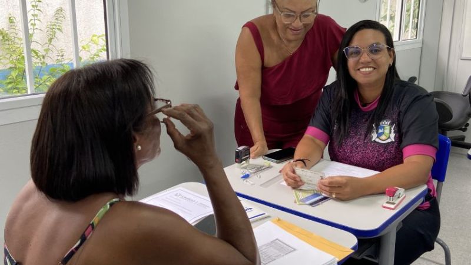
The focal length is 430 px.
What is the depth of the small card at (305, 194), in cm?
154.6
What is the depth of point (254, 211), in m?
1.378
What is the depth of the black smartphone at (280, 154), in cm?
193.6
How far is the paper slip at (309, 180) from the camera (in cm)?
155.0
